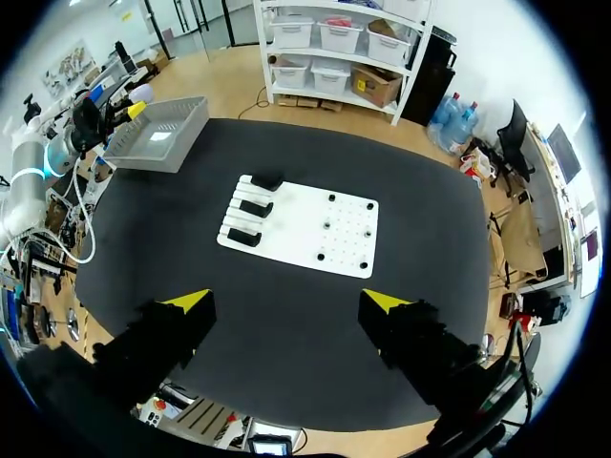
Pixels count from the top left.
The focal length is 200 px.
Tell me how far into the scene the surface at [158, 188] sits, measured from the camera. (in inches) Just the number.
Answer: 17
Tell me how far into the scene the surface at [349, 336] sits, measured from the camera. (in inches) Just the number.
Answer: 12
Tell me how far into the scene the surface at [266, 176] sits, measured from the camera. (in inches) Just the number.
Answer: 15
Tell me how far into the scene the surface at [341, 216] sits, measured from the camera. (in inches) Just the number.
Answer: 15
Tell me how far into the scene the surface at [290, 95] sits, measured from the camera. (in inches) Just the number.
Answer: 63
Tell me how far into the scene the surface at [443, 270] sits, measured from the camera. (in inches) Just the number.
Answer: 13
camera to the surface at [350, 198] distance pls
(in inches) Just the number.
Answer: 15
